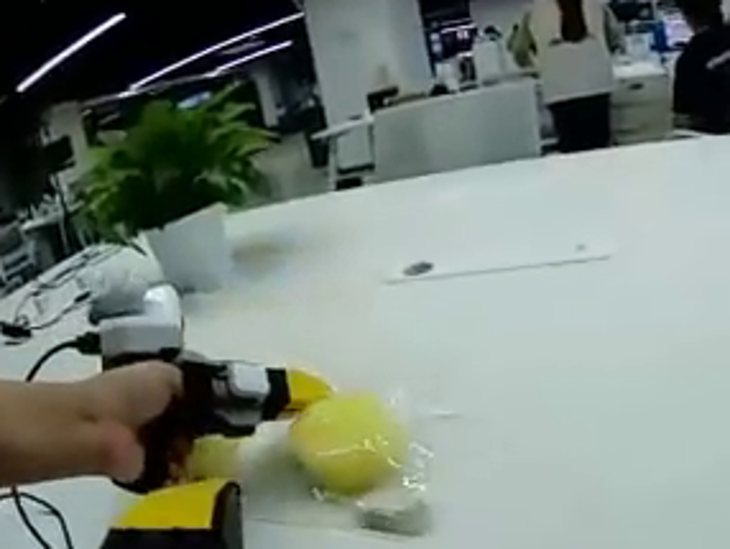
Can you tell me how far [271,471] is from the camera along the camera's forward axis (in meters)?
0.405

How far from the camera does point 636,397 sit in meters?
0.338

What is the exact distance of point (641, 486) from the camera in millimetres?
267

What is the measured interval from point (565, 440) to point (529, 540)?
0.283 ft

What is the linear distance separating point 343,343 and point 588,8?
251.7 centimetres

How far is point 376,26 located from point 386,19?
129mm

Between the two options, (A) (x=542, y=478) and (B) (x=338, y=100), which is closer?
(A) (x=542, y=478)

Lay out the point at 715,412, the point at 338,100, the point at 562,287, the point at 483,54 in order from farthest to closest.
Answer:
1. the point at 338,100
2. the point at 483,54
3. the point at 562,287
4. the point at 715,412

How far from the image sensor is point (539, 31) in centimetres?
244.3

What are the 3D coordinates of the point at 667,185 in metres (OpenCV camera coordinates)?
(0.459, -0.139, 0.723)

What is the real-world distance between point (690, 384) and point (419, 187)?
0.871m

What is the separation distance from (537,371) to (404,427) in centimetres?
11.6

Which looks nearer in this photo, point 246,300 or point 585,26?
point 246,300

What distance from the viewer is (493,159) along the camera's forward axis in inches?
49.36

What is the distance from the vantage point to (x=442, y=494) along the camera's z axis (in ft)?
1.069

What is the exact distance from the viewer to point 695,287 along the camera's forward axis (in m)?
0.438

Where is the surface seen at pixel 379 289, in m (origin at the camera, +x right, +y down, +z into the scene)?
(0.017, 0.019, 0.677)

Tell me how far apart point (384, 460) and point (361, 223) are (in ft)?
2.282

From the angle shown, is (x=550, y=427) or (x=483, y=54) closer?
(x=550, y=427)

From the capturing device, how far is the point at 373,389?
0.471 metres

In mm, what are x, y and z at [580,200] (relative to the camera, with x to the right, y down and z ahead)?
(328, -115, 772)

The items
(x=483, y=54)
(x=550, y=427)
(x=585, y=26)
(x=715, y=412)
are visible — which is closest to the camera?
(x=715, y=412)

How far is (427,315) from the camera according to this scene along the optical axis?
0.571 meters
